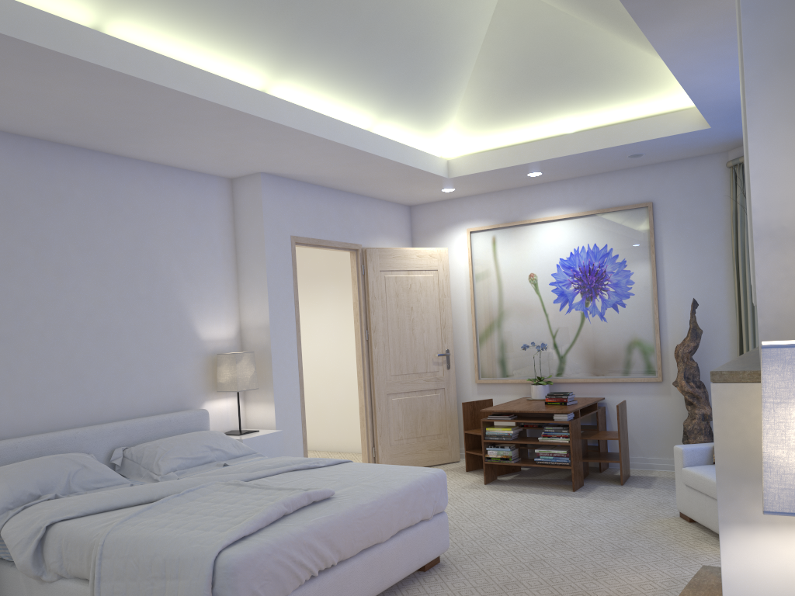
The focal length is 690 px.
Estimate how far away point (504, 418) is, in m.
5.489
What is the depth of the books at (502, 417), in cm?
549.6
